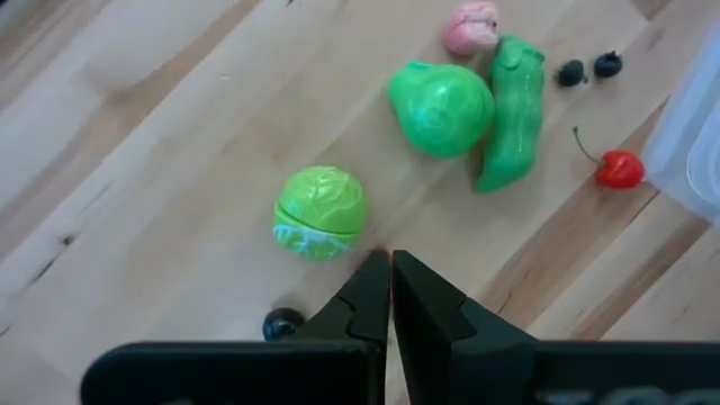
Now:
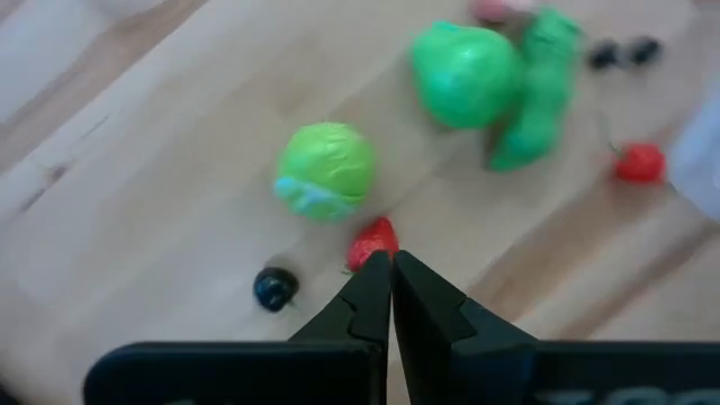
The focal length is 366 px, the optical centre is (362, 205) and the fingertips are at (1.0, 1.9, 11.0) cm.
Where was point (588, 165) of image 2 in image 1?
[571, 178]
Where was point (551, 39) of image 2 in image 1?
[517, 66]
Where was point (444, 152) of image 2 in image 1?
[432, 180]
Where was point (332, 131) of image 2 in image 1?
[322, 174]
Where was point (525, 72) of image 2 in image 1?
[497, 99]
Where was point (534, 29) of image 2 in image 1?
[501, 59]
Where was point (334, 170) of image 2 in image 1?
[328, 212]
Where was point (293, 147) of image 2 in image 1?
[286, 194]
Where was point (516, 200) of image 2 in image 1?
[506, 218]
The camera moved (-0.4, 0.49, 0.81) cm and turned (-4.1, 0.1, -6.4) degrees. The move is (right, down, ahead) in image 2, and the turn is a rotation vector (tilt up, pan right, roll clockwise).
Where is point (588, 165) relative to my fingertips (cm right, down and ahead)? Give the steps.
Same point in image 1: (571, 178)
Lens distortion: small
With the camera's turn undone = (571, 178) rotated by (4.1, -0.1, 6.4) degrees = (574, 175)
Parallax in x = 574 − 588 = -14 px
Pixels from centre = 574 − 362 = 212 px
Depth = (focal length × move right − pixels from centre × move ahead) ÷ parallax = (366 × (-0.4) − 212 × 0.81) ÷ (-14) = (-146.4 − 171.72) ÷ (-14) = -318.12 ÷ (-14) = 22.7 cm
Right of the camera ≈ 14.2 cm
Down from the camera ≈ -2.5 cm
Offset = (right, down, depth) − fingertips = (14.2, -2.5, 22.7) − (1.0, 1.9, 11.0) = (13.2, -4.4, 11.7) cm
Would closing now pinch that exact spot? no
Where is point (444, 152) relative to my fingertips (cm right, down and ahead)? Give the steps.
Same point in image 1: (432, 180)
Lens distortion: small
With the camera's turn undone = (432, 180) rotated by (4.1, -0.1, 6.4) degrees = (436, 162)
Parallax in y = 162 − 152 = 10 px
Pixels from centre = 162 − 205 = -43 px
Depth = (focal length × move down − pixels from centre × move ahead) ÷ parallax = (366 × 0.49 − (-43) × 0.81) ÷ 10 = (179.34 − (-34.83)) ÷ 10 = 214.17 ÷ 10 = 21.4 cm
Right of the camera = (x − centre x) × depth ÷ focal length = (444 − 362) × 21.4 ÷ 366 = 4.8 cm
Down from the camera = (y − centre y) × depth ÷ focal length = (152 − 205) × 21.4 ÷ 366 = -3.1 cm
Offset = (right, down, depth) − fingertips = (4.8, -3.1, 21.4) − (1.0, 1.9, 11.0) = (3.8, -5.0, 10.4) cm
Would closing now pinch that exact spot? no
